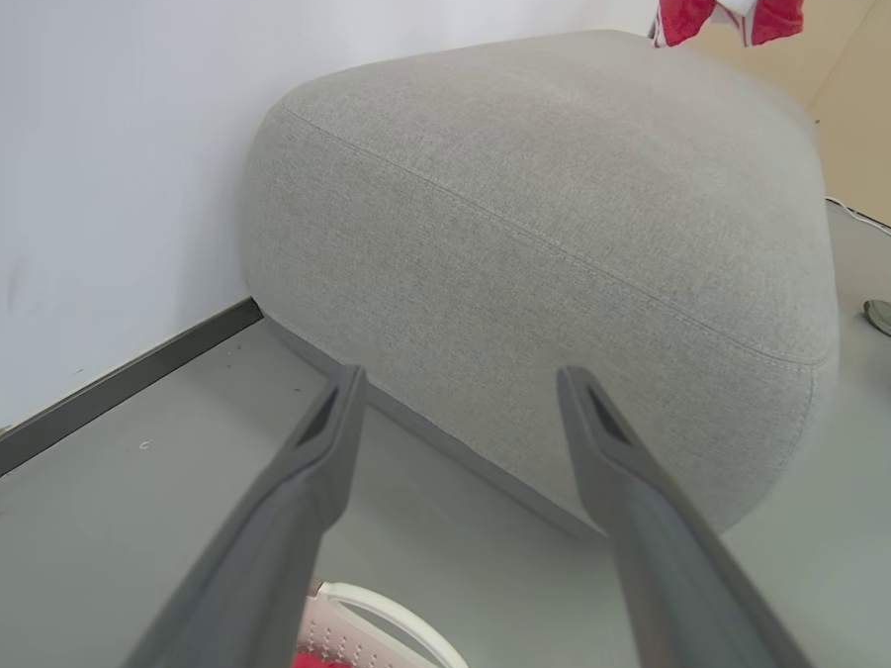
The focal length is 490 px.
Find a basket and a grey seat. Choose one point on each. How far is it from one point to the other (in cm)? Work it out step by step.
Basket: pixel (341, 635), depth: about 30.5 cm
Grey seat: pixel (535, 208), depth: about 35.9 cm
Offset across the image: about 31.2 cm
Depth offset = 35.9 - 30.5 = 5.4 cm
Distance = sqrt(offset across the image^2 + depth offset^2) = sqrt(31.2^2 + 5.4^2) = 31.7 cm
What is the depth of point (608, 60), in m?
0.684
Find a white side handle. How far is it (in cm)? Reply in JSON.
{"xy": [341, 594], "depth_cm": 29.7}
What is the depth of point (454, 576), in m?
0.481
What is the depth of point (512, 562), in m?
0.505
